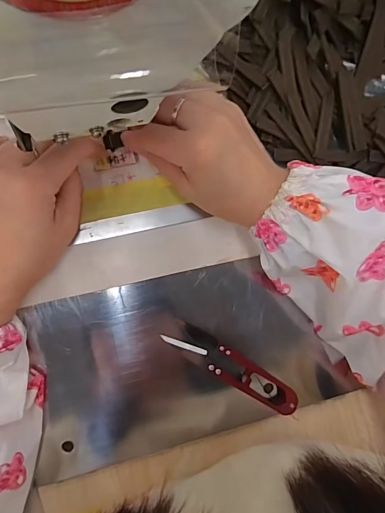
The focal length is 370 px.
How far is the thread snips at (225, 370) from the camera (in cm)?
29.0
